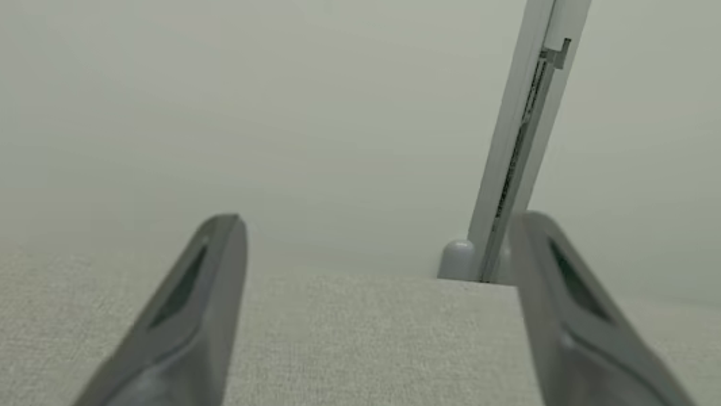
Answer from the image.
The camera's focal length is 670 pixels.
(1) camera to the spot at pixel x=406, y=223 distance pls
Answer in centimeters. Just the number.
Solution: 77.9
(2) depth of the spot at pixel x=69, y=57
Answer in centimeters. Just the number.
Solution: 66.2
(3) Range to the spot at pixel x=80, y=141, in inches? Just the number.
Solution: 27.9
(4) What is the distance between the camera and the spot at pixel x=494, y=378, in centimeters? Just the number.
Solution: 36.7
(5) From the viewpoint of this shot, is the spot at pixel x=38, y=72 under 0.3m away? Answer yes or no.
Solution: No.
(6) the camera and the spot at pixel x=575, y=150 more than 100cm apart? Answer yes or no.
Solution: No.
